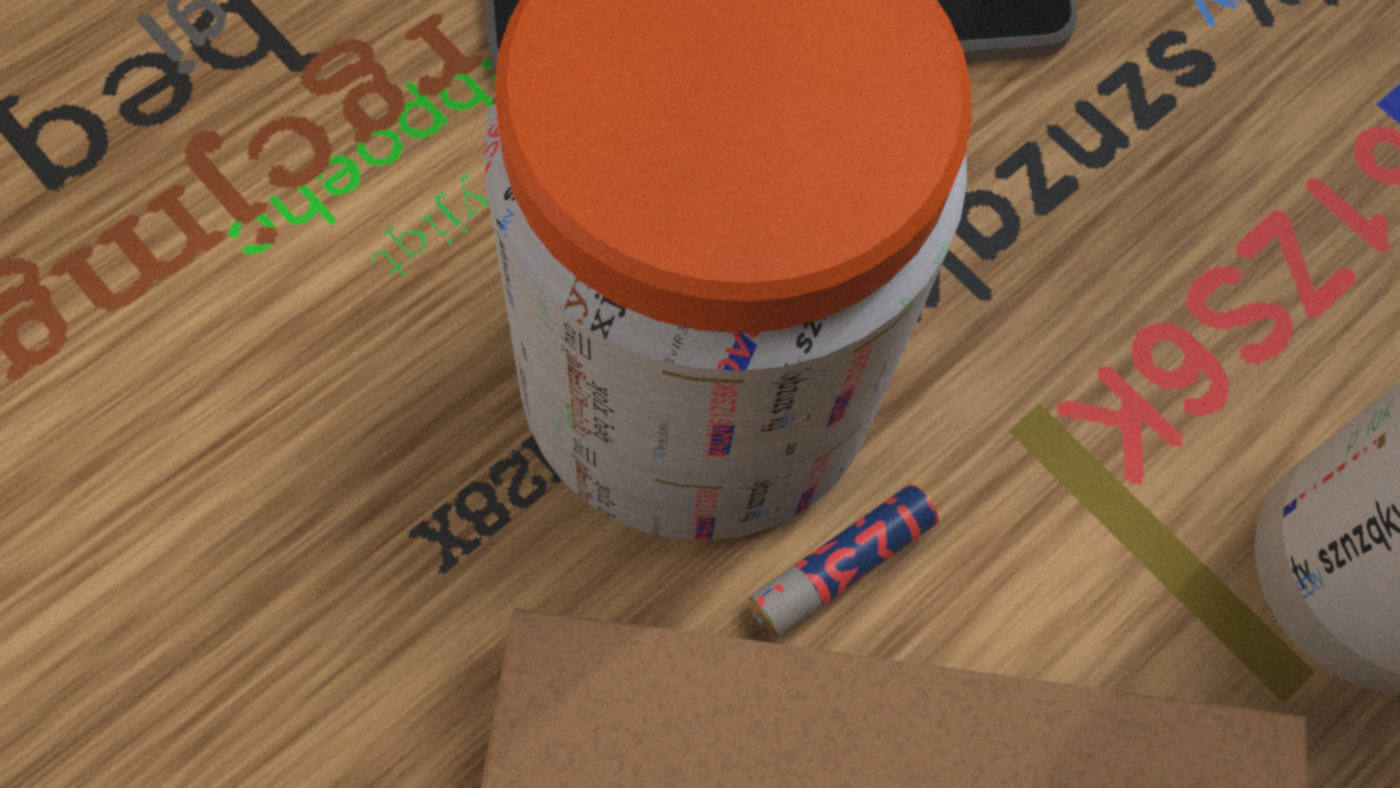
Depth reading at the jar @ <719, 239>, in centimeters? 21.3 cm
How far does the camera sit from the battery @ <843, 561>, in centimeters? 30.6 cm
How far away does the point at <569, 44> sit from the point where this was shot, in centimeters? 22.4 cm
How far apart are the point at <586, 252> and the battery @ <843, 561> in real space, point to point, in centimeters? 11.8 cm
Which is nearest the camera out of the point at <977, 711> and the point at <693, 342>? the point at <693, 342>
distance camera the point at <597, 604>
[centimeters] 31.1 cm
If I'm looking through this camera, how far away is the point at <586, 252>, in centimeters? 21.3 cm
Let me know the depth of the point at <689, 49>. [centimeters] 22.5 cm
